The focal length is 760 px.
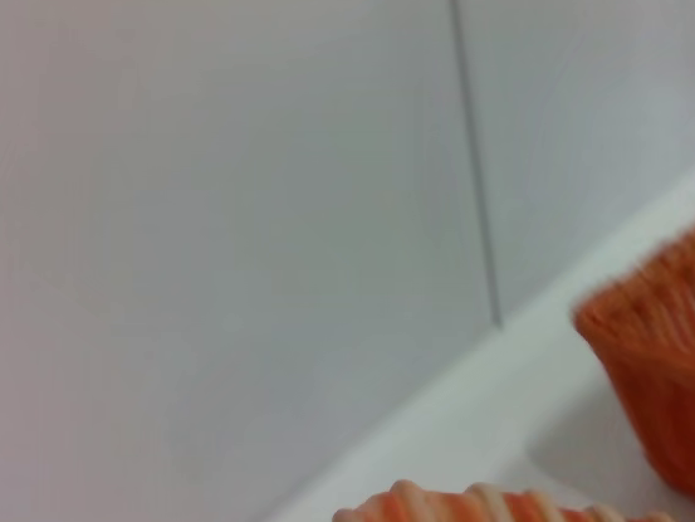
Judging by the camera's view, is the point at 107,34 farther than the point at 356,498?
No

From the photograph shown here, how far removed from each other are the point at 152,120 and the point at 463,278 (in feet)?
0.849

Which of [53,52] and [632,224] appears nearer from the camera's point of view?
[53,52]

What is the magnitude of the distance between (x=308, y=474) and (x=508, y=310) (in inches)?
7.93

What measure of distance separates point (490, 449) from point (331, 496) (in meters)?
0.096

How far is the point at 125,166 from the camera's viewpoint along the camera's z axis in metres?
0.325

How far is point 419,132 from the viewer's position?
461 mm

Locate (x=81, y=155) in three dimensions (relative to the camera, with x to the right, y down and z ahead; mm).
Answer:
(-107, -42, 308)

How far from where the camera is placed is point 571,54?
0.556 m

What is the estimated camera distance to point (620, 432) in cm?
43.9

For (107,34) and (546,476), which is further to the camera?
(546,476)

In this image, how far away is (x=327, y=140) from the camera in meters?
0.410

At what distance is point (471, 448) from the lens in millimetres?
451

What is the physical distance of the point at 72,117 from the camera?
301 millimetres

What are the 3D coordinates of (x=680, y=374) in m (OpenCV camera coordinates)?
(0.139, 0.047, 0.323)

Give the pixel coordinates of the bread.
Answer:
[541, 521]

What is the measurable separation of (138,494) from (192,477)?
1.19 inches

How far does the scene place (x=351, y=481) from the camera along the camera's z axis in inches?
17.61
